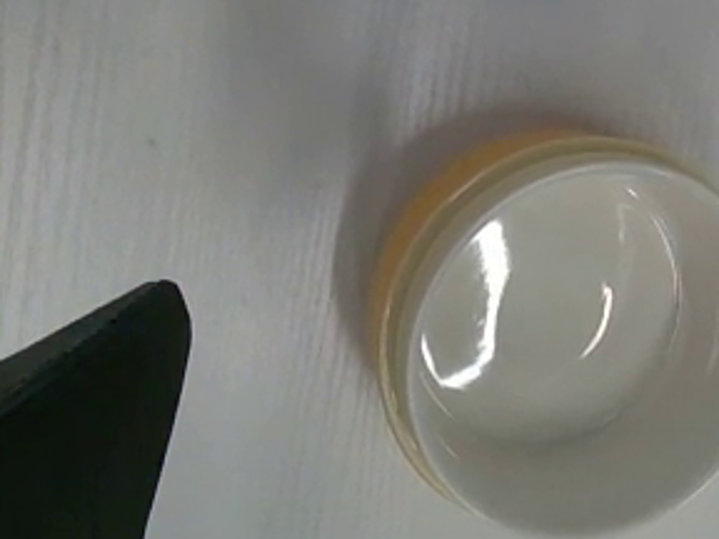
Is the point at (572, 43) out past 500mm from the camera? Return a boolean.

False

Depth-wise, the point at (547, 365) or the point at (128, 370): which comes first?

the point at (128, 370)

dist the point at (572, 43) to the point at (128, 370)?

The distance is about 204mm.

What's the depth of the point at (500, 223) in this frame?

It's about 300mm away.

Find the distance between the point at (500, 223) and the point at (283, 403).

Straight line: 86mm.

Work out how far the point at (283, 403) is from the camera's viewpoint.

About 307mm from the camera.

